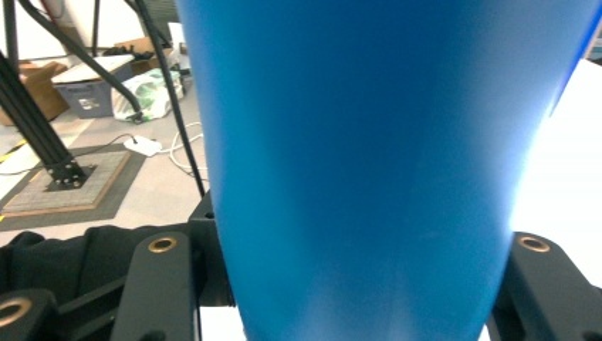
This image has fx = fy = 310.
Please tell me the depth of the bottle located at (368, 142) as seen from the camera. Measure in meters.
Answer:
0.043 m
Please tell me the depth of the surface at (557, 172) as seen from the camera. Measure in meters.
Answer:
0.286 m
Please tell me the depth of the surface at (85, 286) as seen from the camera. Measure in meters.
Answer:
0.328 m
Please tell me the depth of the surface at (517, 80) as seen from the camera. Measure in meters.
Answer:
0.041 m
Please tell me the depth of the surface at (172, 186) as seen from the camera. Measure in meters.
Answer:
1.439 m
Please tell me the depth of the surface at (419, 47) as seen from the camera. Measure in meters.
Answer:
0.037 m
